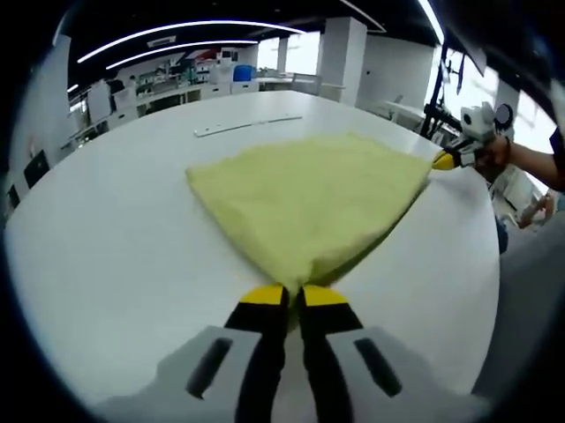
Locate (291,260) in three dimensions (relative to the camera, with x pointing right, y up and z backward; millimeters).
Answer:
(1, -39, -130)

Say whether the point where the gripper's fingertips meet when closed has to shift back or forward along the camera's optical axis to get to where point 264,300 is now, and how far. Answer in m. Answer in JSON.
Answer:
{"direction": "back", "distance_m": 0.031}

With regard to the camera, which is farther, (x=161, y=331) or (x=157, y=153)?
(x=157, y=153)

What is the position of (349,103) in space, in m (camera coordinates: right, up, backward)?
(1.450, 2.560, -3.949)

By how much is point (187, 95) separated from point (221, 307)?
3002 mm

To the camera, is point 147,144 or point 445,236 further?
point 147,144

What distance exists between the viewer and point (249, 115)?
0.481 meters

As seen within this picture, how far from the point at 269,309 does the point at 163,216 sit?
6.43 inches

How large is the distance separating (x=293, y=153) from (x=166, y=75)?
20.104 feet

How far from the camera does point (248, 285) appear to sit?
0.130 metres

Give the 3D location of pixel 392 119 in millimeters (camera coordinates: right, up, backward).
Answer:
(1409, 1209, -2093)

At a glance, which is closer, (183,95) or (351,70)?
(183,95)

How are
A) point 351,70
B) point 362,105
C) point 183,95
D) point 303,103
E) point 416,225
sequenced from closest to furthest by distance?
point 416,225, point 303,103, point 183,95, point 351,70, point 362,105

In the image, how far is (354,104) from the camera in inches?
159.64

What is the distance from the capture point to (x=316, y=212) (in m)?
0.175

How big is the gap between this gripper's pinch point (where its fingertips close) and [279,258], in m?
0.015

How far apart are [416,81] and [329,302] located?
17.017 ft

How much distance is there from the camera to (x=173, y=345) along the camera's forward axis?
82 mm

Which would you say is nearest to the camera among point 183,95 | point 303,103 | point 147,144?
point 147,144

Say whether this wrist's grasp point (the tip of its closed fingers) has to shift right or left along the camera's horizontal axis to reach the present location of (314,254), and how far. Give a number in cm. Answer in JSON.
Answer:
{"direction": "right", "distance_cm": 2.1}

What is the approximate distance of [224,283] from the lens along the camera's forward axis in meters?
0.128

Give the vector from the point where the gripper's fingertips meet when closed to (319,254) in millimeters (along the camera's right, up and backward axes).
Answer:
(24, 14, -12)

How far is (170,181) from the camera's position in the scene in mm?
220

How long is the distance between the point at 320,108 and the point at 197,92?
2.001m

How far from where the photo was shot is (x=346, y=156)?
29.1 cm

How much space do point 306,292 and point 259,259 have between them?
4.9 centimetres

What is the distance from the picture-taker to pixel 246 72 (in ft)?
6.690
